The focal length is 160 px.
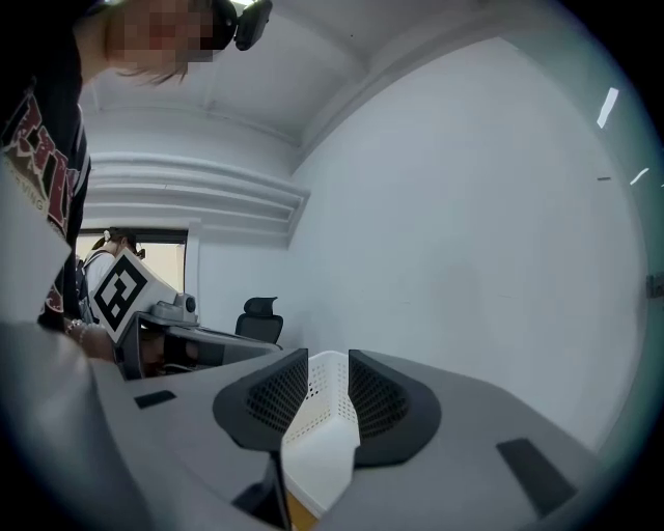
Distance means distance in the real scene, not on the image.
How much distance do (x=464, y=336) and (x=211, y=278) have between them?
1.791m

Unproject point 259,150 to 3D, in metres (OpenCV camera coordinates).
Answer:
(-0.844, -1.441, 1.516)

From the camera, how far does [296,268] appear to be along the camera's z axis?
5.076 ft

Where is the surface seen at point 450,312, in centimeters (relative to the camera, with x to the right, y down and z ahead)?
(51.4, 17.7, 56.5)

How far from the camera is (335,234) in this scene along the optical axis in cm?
111.7

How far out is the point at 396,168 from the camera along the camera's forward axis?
0.735 metres

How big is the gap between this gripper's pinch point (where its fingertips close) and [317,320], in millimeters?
1228

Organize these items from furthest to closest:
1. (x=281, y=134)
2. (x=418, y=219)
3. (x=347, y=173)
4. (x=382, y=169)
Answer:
(x=281, y=134) > (x=347, y=173) > (x=382, y=169) > (x=418, y=219)

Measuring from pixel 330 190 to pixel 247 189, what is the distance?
0.722 m

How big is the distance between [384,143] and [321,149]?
0.732 meters

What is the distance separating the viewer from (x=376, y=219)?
2.812 feet

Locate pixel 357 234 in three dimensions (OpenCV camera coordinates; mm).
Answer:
(169, -227, 961)

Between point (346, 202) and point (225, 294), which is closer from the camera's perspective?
point (346, 202)

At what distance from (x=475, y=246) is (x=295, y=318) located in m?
1.548

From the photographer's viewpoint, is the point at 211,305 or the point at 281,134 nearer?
the point at 211,305

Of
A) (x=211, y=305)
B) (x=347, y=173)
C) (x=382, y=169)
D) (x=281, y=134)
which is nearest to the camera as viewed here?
(x=382, y=169)

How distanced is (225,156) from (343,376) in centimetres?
211.8

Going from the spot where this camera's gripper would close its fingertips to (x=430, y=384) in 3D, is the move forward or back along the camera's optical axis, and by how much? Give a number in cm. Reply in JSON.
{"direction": "back", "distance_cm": 5.0}

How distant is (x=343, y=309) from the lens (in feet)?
3.449

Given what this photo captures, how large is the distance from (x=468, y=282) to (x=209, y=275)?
5.860ft

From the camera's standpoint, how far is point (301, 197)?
4.747 ft

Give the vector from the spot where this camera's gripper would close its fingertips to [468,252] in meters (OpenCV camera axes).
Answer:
(0.564, -0.129, 0.407)

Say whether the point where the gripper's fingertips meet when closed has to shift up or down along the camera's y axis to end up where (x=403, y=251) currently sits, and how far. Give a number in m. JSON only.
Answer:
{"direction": "up", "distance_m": 0.151}

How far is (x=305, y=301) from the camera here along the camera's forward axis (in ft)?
4.626

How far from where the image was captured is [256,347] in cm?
12.2

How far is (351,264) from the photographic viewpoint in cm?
100.4
